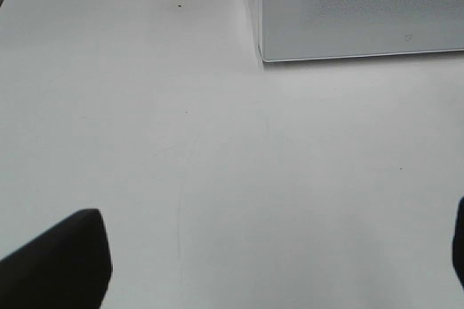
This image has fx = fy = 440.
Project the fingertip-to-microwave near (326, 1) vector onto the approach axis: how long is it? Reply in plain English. Around 39.6 cm to go.
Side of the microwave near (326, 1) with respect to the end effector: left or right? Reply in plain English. Right!
